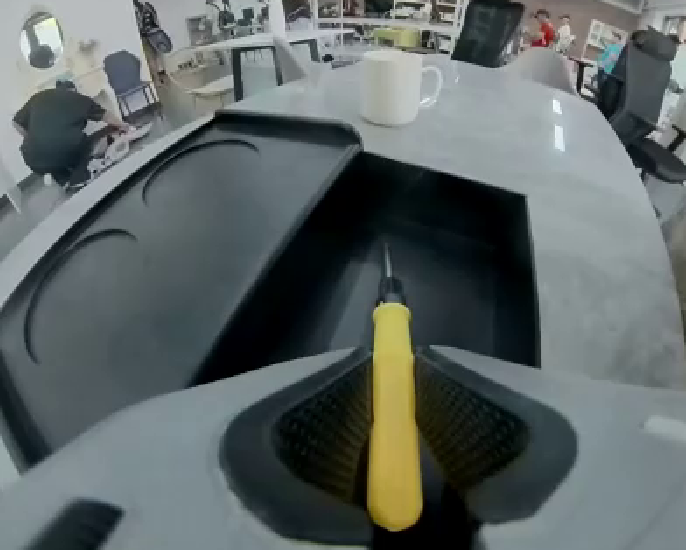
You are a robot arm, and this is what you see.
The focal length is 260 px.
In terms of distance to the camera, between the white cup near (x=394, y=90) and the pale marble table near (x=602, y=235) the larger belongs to the white cup.
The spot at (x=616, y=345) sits 14 centimeters from the camera.
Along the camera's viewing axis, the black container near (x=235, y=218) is 14 centimeters out.
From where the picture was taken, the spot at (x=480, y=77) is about 51 centimeters away.
